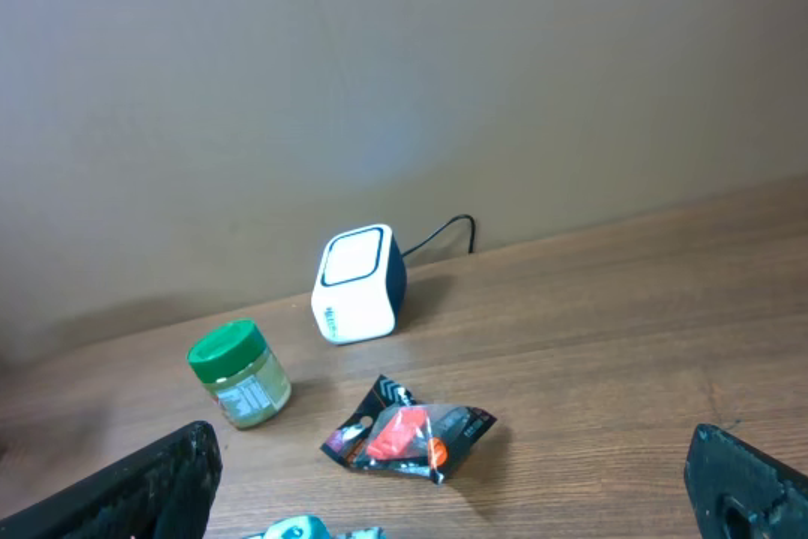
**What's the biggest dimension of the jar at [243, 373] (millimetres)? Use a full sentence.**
The length of the jar at [243, 373] is about 97mm.

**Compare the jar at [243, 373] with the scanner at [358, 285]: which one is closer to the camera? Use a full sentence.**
Of the jar at [243, 373] and the scanner at [358, 285], the one in front from the camera's view is the jar.

